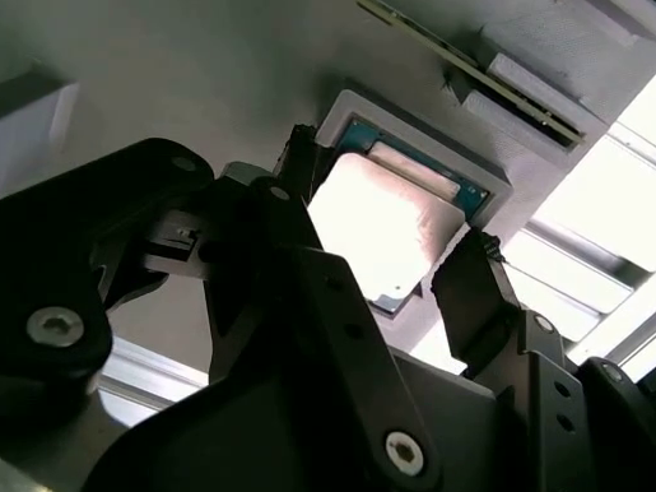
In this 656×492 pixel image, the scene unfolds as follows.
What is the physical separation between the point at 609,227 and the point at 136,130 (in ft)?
0.52

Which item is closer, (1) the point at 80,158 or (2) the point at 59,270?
(2) the point at 59,270

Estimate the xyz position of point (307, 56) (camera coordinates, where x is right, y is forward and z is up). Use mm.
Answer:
(-6, 141, 53)

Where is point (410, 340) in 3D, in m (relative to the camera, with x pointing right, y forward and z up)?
(0.032, 0.195, -0.037)

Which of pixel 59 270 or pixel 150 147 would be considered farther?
pixel 150 147

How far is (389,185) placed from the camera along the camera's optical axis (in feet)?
0.47

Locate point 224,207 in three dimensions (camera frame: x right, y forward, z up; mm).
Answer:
(-22, 110, 8)

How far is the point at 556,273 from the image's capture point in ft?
0.60

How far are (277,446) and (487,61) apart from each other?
3.93 inches

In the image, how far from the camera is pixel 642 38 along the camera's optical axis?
13.0 cm

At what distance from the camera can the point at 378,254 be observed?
15.6cm

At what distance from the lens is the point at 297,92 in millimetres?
147

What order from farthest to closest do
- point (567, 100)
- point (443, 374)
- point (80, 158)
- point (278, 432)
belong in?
point (80, 158) > point (567, 100) > point (443, 374) > point (278, 432)

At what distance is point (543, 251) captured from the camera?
0.18 m

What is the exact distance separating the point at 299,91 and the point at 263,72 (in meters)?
0.01

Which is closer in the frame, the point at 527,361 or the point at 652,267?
the point at 527,361

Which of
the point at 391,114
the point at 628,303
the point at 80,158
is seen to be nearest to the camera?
the point at 391,114

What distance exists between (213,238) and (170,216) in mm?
11

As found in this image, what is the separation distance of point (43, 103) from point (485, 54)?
0.12m

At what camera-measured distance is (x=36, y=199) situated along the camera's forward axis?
84 millimetres

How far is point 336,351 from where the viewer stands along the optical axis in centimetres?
7.4

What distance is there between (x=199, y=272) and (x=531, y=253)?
120mm

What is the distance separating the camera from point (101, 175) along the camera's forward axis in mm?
94
